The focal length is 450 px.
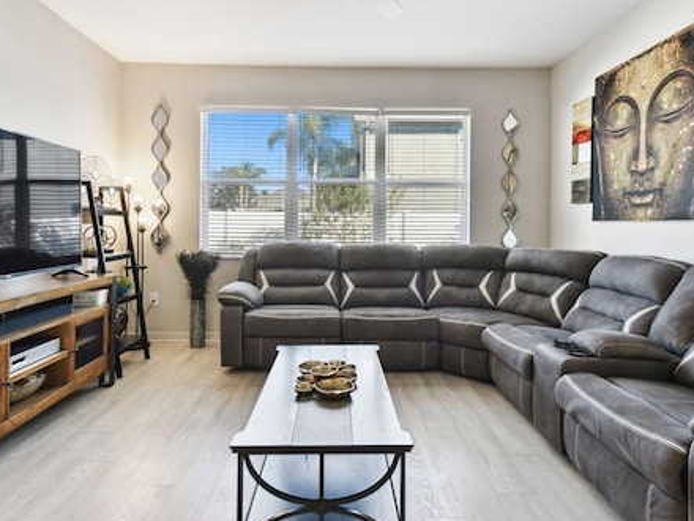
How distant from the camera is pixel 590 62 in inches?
149

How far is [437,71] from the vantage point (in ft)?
14.8

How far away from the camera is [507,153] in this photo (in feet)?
15.1

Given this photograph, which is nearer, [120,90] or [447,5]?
[447,5]

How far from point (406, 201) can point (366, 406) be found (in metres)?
3.07

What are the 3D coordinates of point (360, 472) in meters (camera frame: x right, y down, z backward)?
(0.06, 0.97, -2.16)

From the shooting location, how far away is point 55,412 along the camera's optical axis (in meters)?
2.89

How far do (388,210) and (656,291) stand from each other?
2.53 m

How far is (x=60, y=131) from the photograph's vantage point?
11.3ft

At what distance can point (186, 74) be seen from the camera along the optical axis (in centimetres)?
440

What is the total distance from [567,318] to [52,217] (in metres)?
3.58

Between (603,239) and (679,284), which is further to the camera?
(603,239)

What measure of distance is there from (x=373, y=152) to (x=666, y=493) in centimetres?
362

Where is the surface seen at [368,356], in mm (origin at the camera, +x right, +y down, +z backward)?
(122, 548, -2682)

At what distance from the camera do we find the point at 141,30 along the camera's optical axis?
11.7 ft

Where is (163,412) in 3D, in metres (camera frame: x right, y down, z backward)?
(-1.15, 0.95, -2.89)

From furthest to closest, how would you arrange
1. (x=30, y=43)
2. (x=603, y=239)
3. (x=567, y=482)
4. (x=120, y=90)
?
(x=120, y=90)
(x=603, y=239)
(x=30, y=43)
(x=567, y=482)

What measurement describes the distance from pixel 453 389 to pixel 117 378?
99.8 inches

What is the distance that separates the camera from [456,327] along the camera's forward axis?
360 cm

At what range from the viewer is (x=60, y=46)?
3385 mm

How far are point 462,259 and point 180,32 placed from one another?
3120 millimetres

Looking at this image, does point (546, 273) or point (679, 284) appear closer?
point (679, 284)

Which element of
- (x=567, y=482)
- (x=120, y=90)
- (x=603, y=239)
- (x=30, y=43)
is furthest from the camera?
(x=120, y=90)
